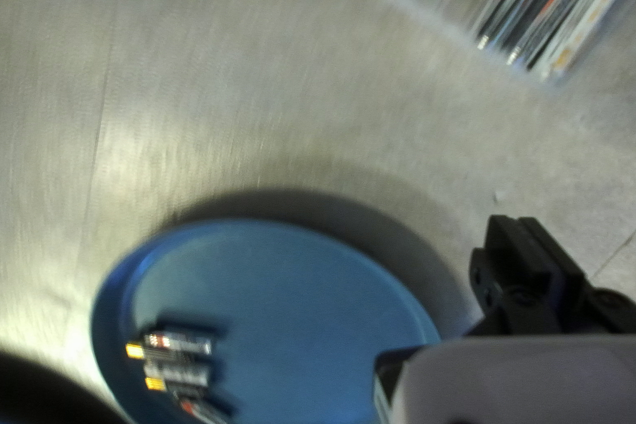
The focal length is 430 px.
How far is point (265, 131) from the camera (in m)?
0.244
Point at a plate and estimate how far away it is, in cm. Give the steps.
Location: (265, 288)
Edge pixels: (91, 332), (436, 329)
Apparent size = √((436 − 91)² + (332 − 329)²) = 345 px
Actual size ≈ 23.8 cm
Distance = focal length × actual size / apparent size = 430 × 23.8 / 345 = 29.7 cm
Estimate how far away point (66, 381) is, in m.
0.368
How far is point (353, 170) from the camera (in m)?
0.249
